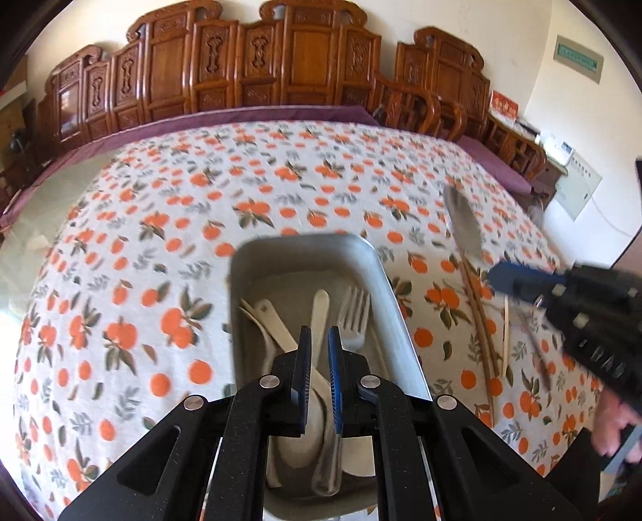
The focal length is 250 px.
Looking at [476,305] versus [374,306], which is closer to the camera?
[374,306]

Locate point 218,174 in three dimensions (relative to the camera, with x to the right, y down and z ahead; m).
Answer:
(-0.164, -0.156, 0.349)

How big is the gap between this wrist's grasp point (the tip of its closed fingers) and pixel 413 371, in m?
0.077

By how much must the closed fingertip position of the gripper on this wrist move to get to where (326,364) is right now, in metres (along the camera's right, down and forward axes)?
(0.005, 0.041, 0.064)

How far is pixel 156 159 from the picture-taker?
0.379 meters

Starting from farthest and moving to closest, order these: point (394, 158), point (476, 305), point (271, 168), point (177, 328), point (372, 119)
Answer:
point (372, 119), point (394, 158), point (271, 168), point (476, 305), point (177, 328)

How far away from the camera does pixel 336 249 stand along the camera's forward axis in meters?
0.227

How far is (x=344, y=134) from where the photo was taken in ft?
1.660

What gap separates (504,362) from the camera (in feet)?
0.684

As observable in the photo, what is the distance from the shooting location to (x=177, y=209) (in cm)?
29.1

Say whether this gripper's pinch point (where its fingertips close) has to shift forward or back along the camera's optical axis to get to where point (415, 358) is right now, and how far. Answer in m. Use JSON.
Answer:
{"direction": "forward", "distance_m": 0.021}

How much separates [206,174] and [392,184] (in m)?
0.308

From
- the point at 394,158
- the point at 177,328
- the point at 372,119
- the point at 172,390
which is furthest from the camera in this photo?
the point at 372,119

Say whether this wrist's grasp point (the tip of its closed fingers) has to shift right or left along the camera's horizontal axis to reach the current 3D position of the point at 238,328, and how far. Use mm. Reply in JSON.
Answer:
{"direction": "left", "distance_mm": 65}

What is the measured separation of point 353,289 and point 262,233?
123mm

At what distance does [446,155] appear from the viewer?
543 mm

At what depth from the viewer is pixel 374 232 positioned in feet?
0.997

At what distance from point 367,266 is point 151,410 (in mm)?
232

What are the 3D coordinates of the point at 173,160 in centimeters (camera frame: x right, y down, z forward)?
(-28.1, -21.3, 37.3)

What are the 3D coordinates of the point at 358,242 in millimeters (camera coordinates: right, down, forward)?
(34, -27, 216)

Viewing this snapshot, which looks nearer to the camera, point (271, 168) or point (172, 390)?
point (172, 390)

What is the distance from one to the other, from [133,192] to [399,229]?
423 mm

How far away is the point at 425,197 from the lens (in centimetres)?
37.7

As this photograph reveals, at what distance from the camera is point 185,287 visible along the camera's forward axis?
0.731 ft

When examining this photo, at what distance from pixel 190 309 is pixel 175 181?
0.249 metres

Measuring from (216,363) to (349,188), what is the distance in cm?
29.8

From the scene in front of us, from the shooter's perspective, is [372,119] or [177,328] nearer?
[177,328]
